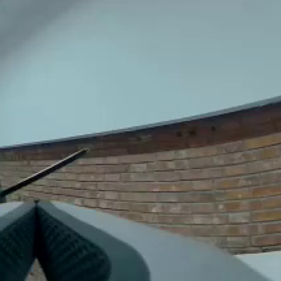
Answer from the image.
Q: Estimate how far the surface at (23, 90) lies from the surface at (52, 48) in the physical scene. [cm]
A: approx 55.8 cm
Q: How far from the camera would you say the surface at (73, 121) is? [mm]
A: About 1459 mm from the camera.
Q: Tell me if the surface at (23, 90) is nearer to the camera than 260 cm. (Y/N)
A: Y
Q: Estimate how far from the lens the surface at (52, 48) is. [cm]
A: Looks like 170.3 cm.
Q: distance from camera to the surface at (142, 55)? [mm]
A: Its depth is about 1322 mm.
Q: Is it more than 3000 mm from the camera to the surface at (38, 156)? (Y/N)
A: N
